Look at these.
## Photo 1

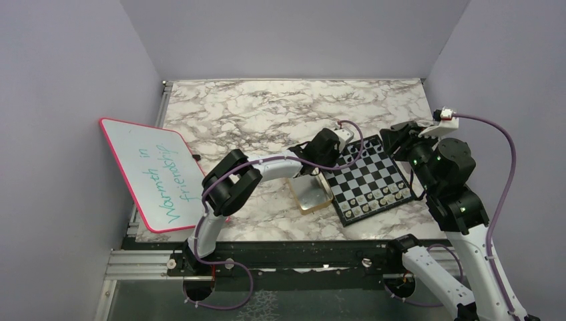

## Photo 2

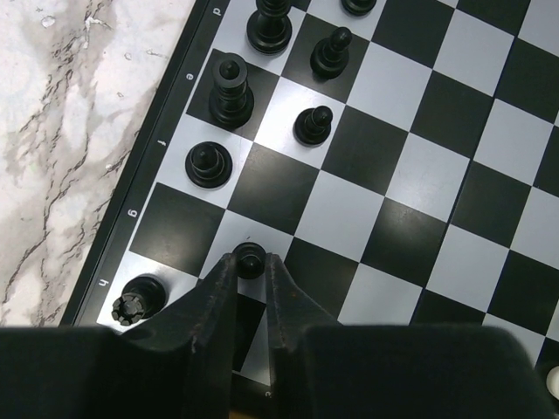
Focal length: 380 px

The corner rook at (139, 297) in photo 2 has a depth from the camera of 13.6 centimeters.
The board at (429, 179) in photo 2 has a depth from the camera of 17.3 centimeters.
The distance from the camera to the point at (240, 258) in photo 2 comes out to 15.7 centimeters.
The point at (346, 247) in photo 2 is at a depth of 16.8 centimeters.
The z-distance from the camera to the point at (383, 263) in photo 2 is 17.0 centimeters.
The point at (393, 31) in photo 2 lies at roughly 17.4 centimeters from the camera.
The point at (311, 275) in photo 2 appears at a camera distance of 16.6 centimeters.
